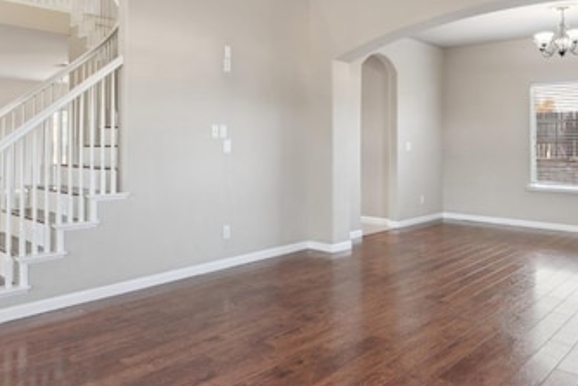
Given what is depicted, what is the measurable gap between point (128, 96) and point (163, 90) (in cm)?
35

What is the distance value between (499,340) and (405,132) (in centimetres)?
457

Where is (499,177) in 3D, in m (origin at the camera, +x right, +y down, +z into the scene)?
(3.23, -0.29, 7.77)

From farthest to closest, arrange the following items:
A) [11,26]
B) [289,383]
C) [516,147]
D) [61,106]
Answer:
[516,147] > [11,26] > [61,106] > [289,383]

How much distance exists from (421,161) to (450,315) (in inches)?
174

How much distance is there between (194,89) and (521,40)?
5.39 metres

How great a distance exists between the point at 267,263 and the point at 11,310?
2390 mm

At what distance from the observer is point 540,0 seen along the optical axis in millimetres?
4063

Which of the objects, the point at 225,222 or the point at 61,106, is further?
the point at 225,222

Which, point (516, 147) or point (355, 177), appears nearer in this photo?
point (355, 177)

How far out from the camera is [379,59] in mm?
7057

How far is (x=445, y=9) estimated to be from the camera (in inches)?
174

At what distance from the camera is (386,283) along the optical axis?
4505 millimetres

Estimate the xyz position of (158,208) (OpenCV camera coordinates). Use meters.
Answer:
(-1.14, 0.12, 4.20)

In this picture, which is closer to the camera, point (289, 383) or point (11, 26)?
point (289, 383)

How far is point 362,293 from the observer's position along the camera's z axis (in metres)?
4.19

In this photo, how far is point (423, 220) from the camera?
7.87 m

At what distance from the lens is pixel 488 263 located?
526 centimetres

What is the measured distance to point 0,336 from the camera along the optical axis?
3098 mm

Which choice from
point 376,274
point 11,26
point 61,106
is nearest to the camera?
point 61,106

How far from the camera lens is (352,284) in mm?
4420

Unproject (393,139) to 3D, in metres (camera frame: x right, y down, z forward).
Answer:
(1.54, -0.83, 7.32)

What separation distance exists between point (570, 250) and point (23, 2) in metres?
7.62
